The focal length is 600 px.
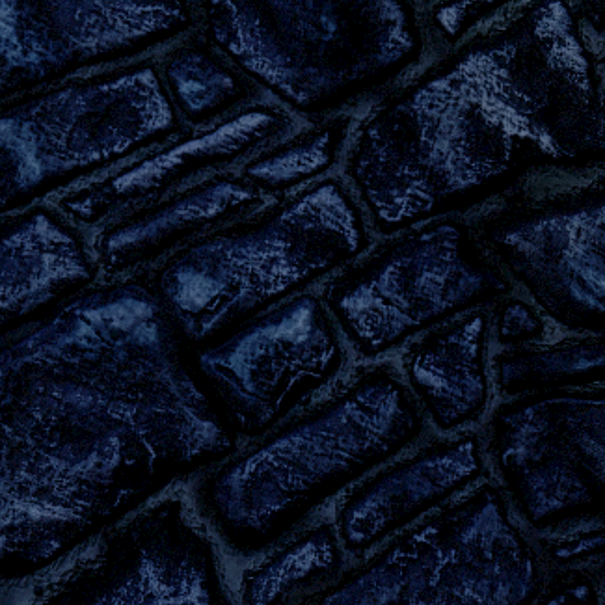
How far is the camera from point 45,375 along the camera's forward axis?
2259 mm

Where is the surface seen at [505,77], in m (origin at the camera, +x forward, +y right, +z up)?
(2.32, 0.75, 0.86)

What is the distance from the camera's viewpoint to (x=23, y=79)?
2207 mm

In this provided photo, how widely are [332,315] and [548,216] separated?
3.09ft

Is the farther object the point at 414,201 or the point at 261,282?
the point at 414,201

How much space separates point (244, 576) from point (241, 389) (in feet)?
2.37

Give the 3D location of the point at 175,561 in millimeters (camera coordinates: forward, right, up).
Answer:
(2462, -518, -1001)

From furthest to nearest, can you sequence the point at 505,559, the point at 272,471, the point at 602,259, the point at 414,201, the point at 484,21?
1. the point at 505,559
2. the point at 414,201
3. the point at 272,471
4. the point at 602,259
5. the point at 484,21

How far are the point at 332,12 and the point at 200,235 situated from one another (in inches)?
47.5

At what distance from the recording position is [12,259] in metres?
2.20

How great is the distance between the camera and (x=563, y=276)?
2.66 metres

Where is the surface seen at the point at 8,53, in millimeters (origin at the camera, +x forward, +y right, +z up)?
(2182, -1212, 1029)

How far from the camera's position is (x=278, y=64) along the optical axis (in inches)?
104

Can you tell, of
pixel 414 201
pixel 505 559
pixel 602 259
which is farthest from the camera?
pixel 505 559

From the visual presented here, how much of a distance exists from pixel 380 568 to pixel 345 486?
0.37 m

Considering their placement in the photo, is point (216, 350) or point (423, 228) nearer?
point (216, 350)

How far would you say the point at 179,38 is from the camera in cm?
247

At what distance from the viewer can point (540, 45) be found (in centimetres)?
214

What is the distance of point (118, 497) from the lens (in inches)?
93.4

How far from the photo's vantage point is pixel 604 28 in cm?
194

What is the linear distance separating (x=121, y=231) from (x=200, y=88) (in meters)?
0.73

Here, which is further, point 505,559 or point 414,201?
point 505,559

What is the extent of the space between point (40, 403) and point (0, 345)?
0.27 m
